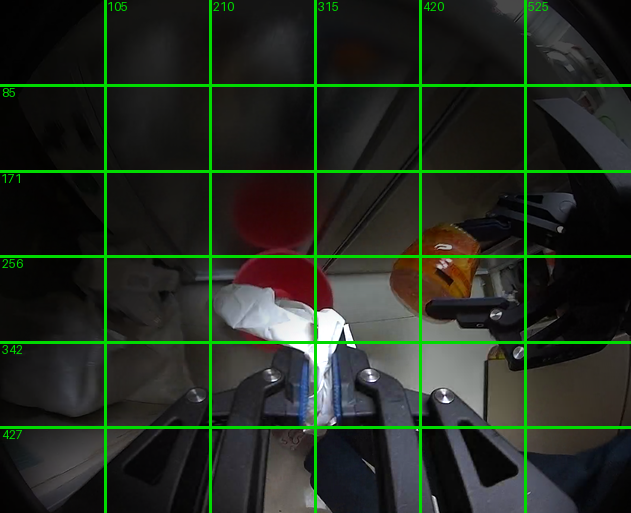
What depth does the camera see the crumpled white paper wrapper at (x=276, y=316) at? 0.118 metres.
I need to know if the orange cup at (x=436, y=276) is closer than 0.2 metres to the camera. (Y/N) Y.
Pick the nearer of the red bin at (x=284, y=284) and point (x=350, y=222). Point (x=350, y=222).
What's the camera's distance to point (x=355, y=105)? 0.195 metres.
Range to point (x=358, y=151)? 0.262 metres.
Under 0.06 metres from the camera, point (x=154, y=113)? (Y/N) N.
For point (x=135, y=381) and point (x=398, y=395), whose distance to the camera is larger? Point (x=135, y=381).
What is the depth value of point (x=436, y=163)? 0.282 metres.
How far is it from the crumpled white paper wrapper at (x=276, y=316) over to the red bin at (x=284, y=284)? 0.537 metres.
